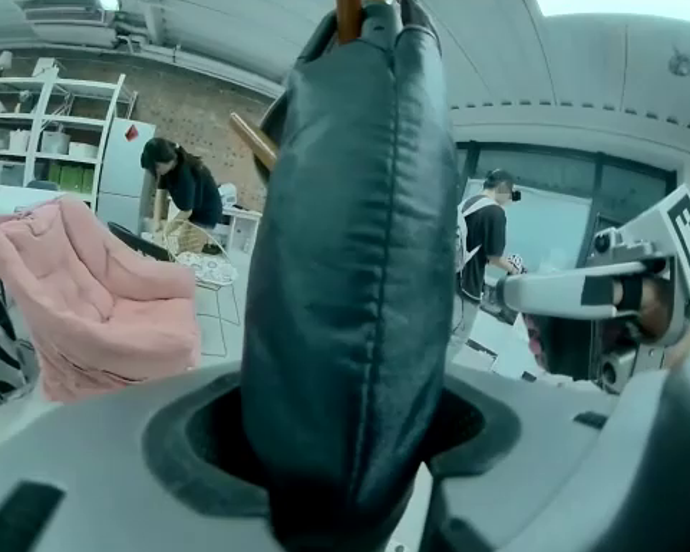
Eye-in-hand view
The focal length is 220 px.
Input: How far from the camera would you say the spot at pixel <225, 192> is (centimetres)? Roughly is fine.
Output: Roughly 238 cm.
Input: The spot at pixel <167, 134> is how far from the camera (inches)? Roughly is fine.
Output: About 77 in from the camera.
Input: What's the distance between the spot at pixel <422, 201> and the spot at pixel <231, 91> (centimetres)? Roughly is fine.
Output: Best guess: 366 cm.
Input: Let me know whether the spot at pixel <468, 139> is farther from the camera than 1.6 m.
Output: Yes
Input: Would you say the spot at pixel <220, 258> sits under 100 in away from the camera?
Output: Yes
